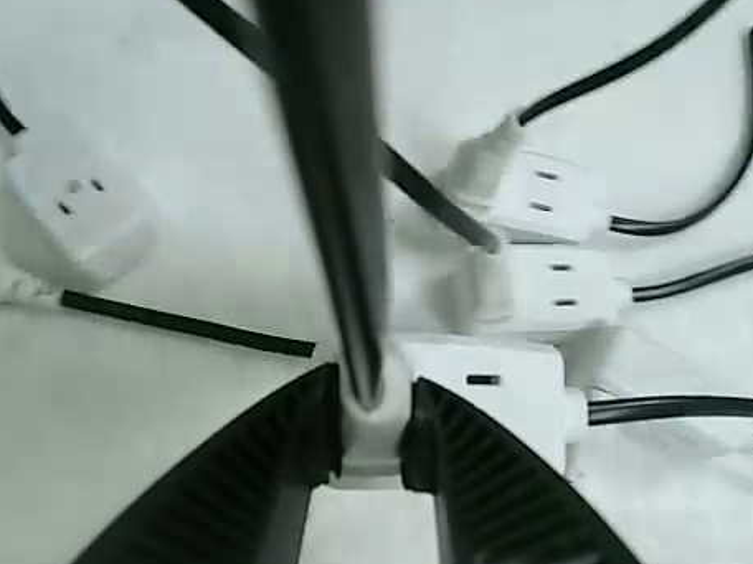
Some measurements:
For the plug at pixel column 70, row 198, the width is 5 centimetres.
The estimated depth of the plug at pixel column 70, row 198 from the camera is 23 centimetres.
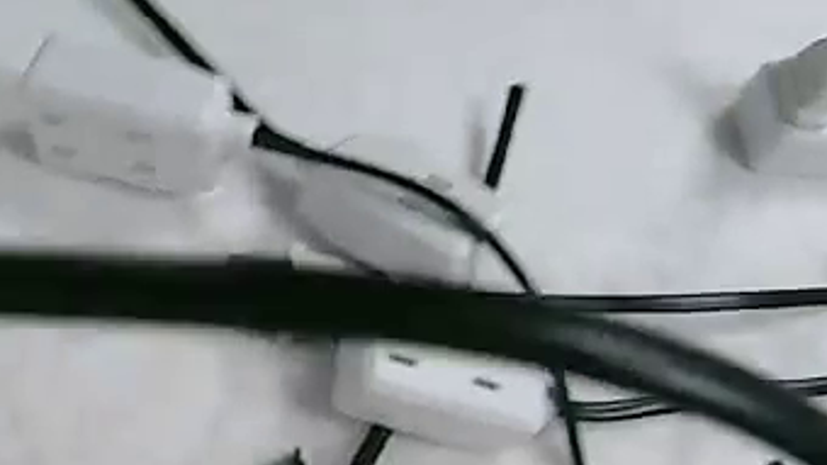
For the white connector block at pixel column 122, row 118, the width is 3 centimetres.
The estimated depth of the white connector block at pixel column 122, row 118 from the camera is 28 centimetres.
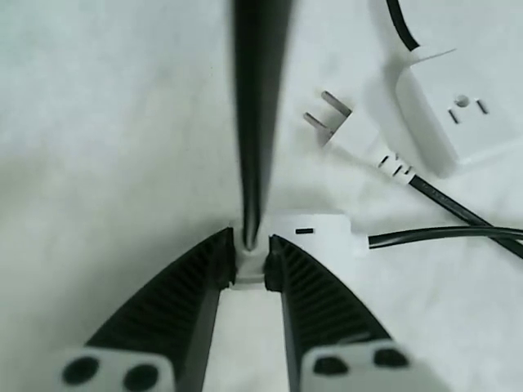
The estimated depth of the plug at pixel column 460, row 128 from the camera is 14 centimetres.
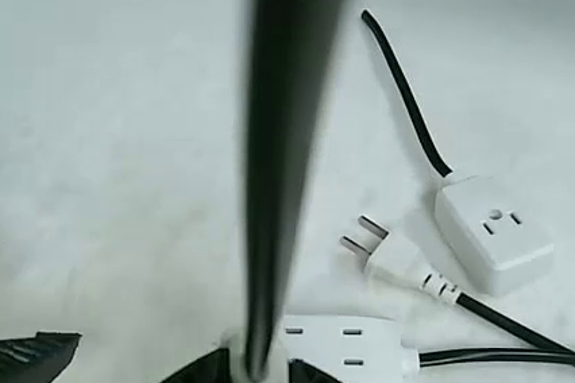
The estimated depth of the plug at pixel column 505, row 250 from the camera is 23 centimetres.
